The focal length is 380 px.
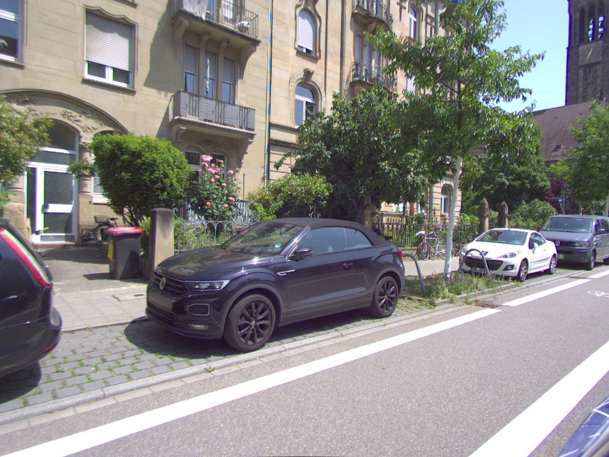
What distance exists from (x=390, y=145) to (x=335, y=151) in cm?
187

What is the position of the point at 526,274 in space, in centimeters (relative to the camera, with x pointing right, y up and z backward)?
(617, -122, -1055)

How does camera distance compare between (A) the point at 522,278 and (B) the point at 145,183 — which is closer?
(B) the point at 145,183

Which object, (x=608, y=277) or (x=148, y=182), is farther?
(x=608, y=277)

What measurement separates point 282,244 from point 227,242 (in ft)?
4.17

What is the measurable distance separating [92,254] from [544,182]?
141ft

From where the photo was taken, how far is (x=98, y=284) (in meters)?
7.59

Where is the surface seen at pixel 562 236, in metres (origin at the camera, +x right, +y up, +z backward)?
(9.50, -0.28, -13.98)

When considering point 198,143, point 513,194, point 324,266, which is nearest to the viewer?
point 324,266

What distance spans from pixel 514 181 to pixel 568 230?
2966cm

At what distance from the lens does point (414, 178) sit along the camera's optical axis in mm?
11525

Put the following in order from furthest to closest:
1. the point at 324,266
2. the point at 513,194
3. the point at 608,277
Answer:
the point at 513,194 > the point at 608,277 > the point at 324,266

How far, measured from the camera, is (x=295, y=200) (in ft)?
35.8

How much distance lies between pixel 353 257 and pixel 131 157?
680cm

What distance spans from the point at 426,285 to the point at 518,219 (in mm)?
20438

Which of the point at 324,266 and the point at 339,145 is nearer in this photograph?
the point at 324,266

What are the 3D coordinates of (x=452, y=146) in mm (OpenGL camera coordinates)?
(3160, 1678, -8059)

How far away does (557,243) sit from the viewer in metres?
12.3

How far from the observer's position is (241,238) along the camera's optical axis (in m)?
5.73

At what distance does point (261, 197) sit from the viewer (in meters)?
11.1

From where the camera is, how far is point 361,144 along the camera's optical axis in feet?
36.9

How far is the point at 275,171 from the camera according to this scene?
17.0 meters

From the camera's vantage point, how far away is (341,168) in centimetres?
1287
